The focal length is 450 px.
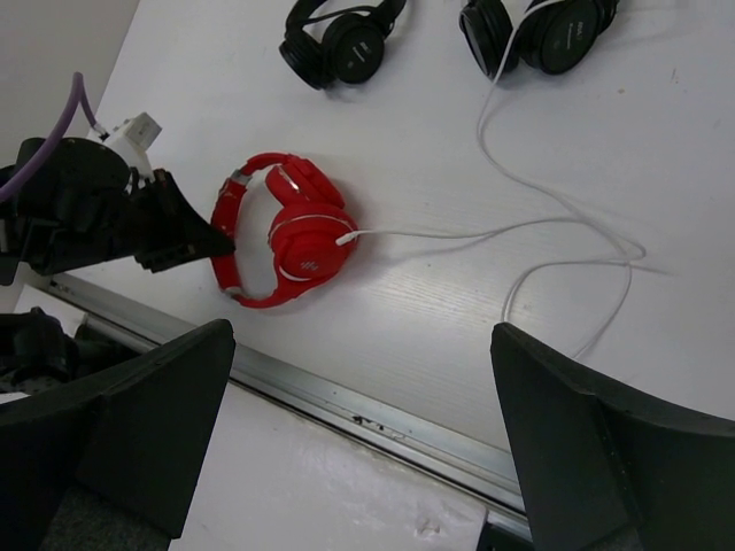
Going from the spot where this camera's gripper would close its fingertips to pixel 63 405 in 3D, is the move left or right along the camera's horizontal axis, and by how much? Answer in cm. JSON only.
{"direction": "left", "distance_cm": 4.7}

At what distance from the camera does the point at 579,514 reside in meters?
0.08

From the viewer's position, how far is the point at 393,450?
0.41m

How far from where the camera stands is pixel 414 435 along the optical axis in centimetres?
40.4

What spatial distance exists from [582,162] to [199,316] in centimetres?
46.0

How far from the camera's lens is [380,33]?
19.12 inches

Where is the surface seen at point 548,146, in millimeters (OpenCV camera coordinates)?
(154, -114, 406)

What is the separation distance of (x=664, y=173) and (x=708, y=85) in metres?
0.08

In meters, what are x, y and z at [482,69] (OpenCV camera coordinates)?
(0.103, -0.199, 0.441)

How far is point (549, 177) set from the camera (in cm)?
39.9

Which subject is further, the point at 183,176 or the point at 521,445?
the point at 183,176

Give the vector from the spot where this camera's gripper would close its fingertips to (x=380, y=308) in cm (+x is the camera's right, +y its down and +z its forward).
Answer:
(0.9, 1.6, 29.8)

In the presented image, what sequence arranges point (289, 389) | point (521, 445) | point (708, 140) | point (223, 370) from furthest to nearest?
point (289, 389)
point (708, 140)
point (223, 370)
point (521, 445)

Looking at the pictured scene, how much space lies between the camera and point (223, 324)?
139 millimetres

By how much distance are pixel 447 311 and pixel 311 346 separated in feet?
0.50

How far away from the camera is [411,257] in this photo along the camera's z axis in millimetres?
444

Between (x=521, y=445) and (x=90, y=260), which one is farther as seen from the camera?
(x=90, y=260)

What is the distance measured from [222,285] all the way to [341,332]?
16.4 cm

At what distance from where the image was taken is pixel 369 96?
51.3 centimetres

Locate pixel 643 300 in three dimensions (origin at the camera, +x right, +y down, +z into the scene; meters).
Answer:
(0.205, 0.022, 0.345)

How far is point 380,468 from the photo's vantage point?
402mm

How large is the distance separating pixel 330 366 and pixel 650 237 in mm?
310

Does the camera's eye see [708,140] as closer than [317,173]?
Yes

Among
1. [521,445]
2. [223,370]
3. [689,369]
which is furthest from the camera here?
[689,369]

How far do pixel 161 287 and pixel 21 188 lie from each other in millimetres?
284

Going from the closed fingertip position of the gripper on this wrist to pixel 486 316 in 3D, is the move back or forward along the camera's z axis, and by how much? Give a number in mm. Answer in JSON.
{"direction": "forward", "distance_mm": 248}

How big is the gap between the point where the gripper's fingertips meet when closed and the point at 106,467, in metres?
0.08
